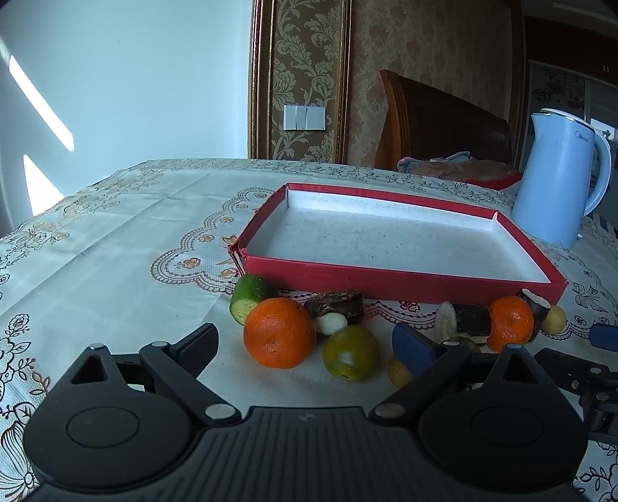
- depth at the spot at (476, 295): 8.6 in
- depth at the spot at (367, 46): 39.3 in
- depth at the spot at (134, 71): 24.7 in
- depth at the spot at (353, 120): 44.7 in
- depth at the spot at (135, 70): 24.6 in
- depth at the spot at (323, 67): 35.4 in
